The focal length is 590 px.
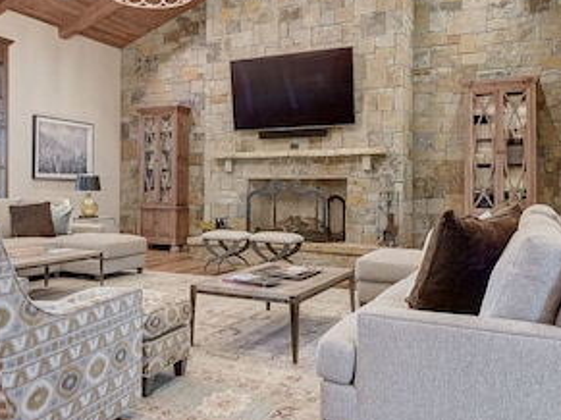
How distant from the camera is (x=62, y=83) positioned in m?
8.30

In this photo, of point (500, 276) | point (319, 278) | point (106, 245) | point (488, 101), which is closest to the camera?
point (500, 276)

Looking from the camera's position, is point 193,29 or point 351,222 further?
point 193,29

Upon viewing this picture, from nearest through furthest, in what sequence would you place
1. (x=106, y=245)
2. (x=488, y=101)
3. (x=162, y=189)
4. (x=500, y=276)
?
(x=500, y=276) < (x=106, y=245) < (x=488, y=101) < (x=162, y=189)

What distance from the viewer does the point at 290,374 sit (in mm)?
3143

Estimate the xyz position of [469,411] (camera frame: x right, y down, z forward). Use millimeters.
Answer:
(625, 685, 2143)

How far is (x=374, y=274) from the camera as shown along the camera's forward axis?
14.4ft

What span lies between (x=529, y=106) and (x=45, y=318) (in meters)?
6.23

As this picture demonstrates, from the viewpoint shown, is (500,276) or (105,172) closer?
(500,276)

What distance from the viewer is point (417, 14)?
7.72 m

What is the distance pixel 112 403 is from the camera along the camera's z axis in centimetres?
230

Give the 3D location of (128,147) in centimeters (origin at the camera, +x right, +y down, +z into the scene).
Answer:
(-259, -106, 961)

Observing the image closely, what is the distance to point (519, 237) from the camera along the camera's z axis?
2.29m

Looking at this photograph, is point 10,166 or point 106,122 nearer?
point 10,166

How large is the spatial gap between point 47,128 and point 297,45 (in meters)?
3.68

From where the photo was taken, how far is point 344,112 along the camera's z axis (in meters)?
7.46

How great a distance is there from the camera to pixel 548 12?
23.6ft

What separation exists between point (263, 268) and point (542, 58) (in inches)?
192

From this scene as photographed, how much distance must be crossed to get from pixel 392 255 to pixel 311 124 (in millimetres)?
3343

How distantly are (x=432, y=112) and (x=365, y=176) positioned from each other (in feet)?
3.96

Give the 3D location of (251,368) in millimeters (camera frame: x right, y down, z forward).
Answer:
(-174, 860, 3211)

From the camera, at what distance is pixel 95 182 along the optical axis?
779 cm

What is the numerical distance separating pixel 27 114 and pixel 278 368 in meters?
6.08
